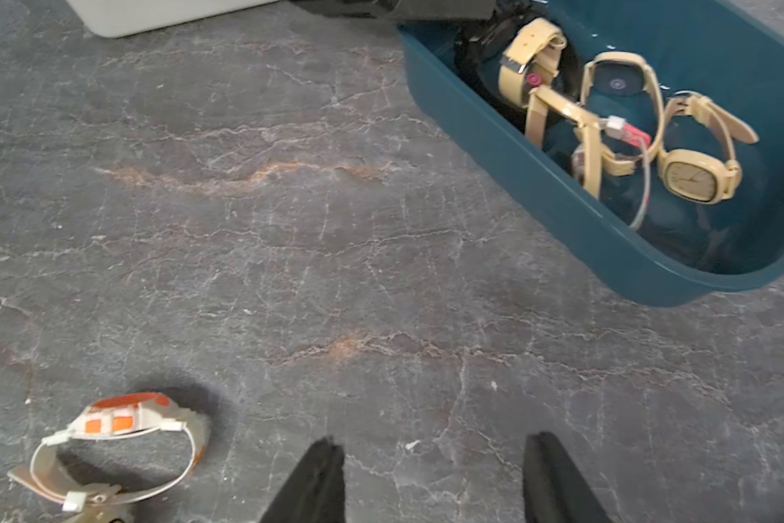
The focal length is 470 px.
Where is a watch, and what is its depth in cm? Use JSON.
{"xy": [126, 417], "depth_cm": 19.3}
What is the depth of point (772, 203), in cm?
27.1
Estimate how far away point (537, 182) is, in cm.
23.6
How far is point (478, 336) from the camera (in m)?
0.246
